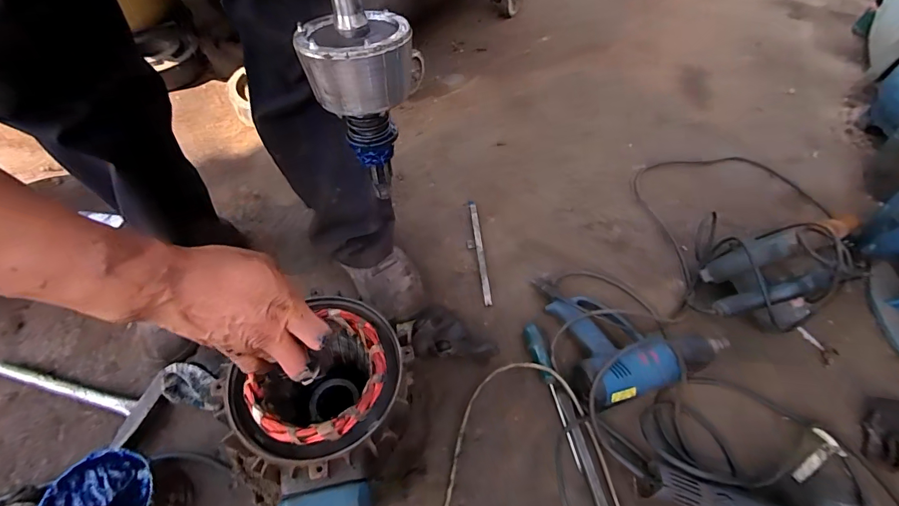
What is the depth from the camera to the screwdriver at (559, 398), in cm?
63.5
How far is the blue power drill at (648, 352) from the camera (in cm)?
66.8
